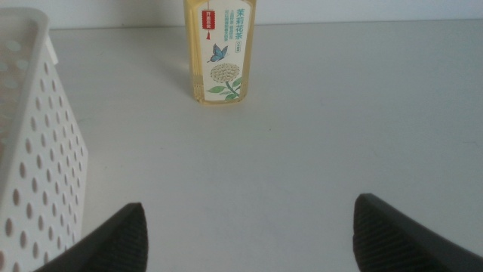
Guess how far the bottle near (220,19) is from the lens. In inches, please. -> Roughly 11 in from the viewpoint.
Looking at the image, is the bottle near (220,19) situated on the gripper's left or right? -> Left, no doubt.
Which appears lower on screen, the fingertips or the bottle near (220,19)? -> The fingertips are lower in the 2D image.
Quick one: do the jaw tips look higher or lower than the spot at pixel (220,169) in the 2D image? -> The jaw tips are lower in the 2D image.
